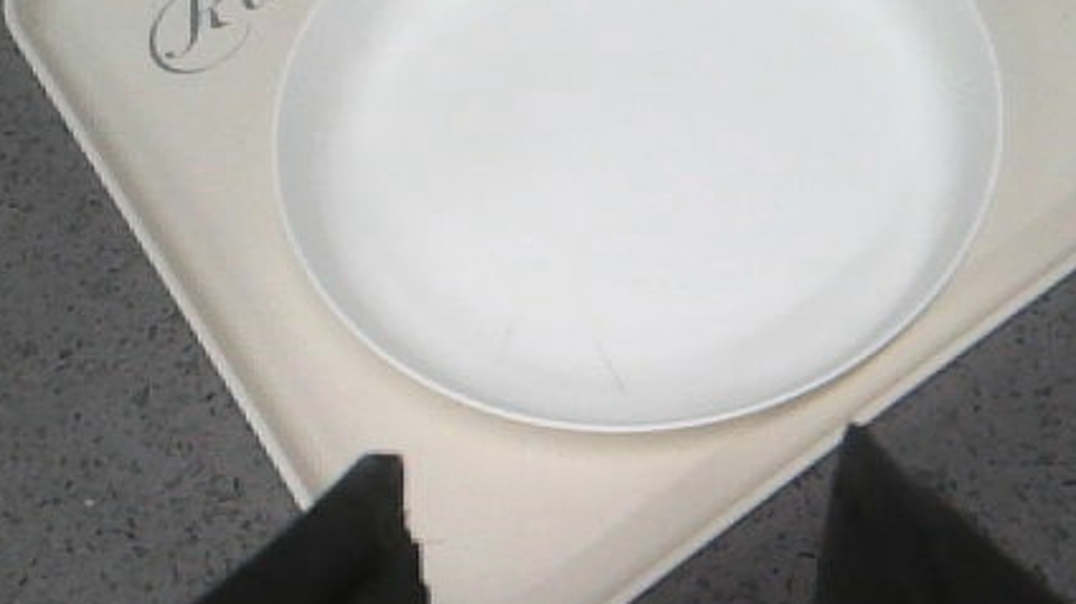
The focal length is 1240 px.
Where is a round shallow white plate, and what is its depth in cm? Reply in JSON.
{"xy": [640, 112], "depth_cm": 33.4}
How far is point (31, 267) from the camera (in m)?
0.326
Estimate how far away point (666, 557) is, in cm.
26.8
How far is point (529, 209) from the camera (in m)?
0.321
